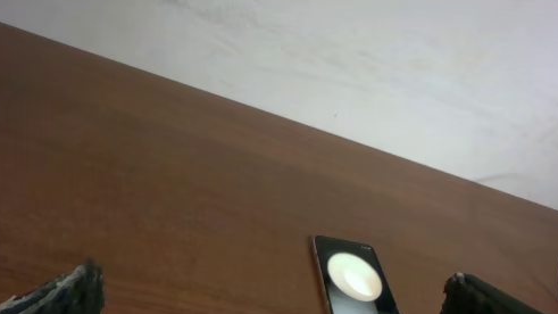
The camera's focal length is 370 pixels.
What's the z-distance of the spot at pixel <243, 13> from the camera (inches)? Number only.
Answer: 21.7
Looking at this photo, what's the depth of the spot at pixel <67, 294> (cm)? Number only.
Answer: 8.0
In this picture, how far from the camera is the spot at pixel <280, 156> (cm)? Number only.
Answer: 51.4
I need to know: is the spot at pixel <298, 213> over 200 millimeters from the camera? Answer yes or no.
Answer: Yes
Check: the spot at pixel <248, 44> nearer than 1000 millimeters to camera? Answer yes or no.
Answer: Yes
